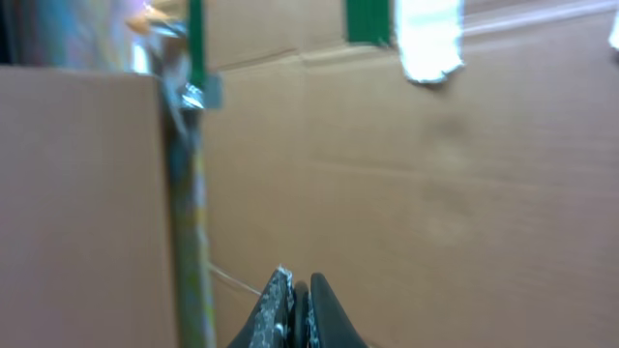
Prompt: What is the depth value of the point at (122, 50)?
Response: 57.3 cm

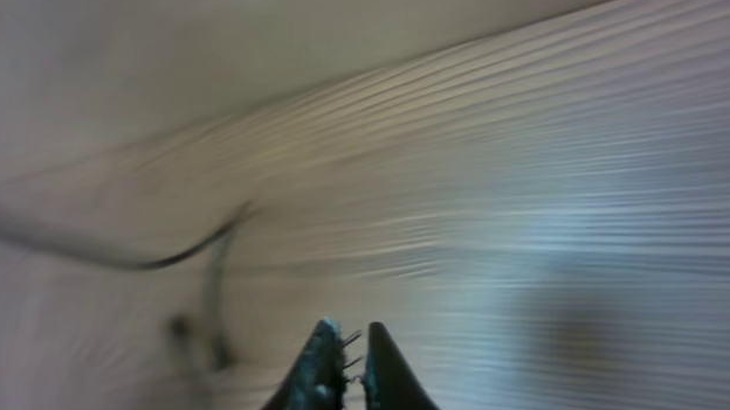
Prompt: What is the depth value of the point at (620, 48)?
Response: 23.7 cm

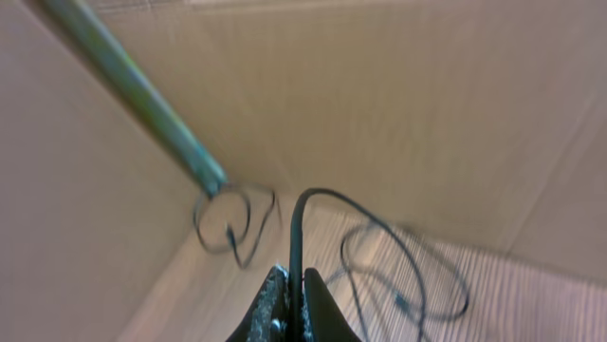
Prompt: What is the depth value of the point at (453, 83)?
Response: 28.5 cm

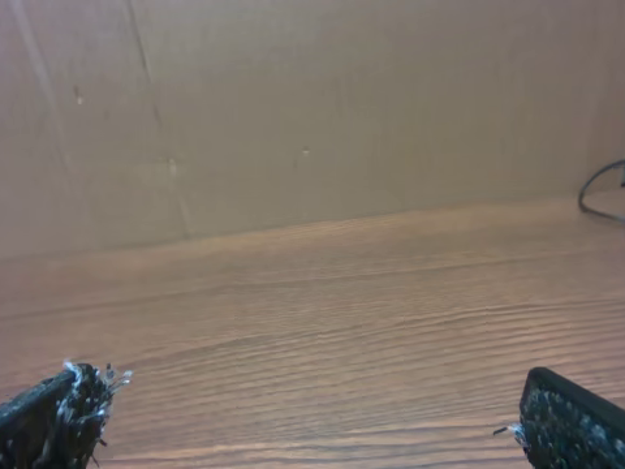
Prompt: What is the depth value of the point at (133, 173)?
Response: 61.0 cm

